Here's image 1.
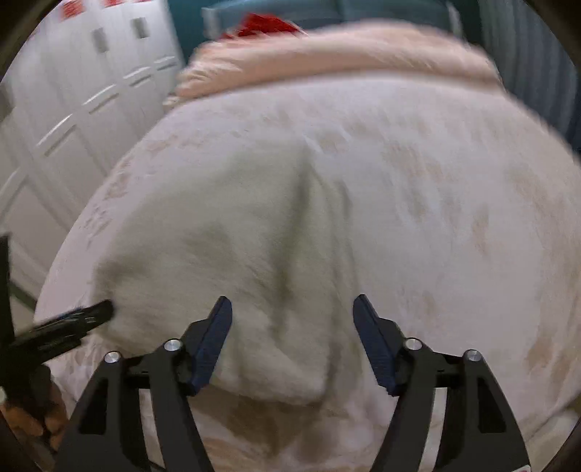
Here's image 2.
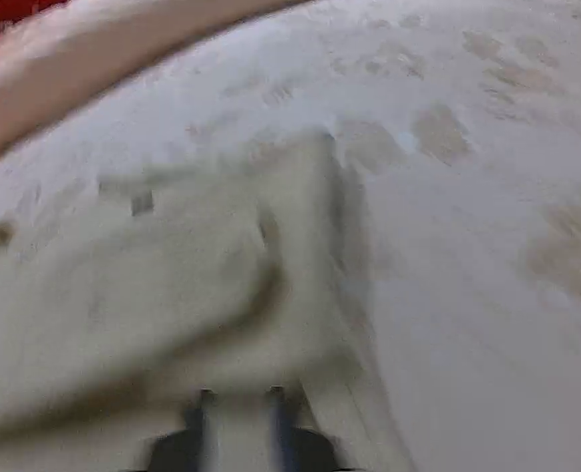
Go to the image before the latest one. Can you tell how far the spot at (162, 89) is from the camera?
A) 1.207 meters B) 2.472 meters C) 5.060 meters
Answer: A
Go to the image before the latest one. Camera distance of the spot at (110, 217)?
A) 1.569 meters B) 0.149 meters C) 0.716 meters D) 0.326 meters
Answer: D
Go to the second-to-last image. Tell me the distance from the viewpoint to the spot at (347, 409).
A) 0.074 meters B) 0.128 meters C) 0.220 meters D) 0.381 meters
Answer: B
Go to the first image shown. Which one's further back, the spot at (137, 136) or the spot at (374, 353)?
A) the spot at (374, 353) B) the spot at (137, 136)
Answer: B
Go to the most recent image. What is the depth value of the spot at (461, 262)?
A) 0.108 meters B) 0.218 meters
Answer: B
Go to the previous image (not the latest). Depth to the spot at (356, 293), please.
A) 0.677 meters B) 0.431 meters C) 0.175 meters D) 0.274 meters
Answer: C
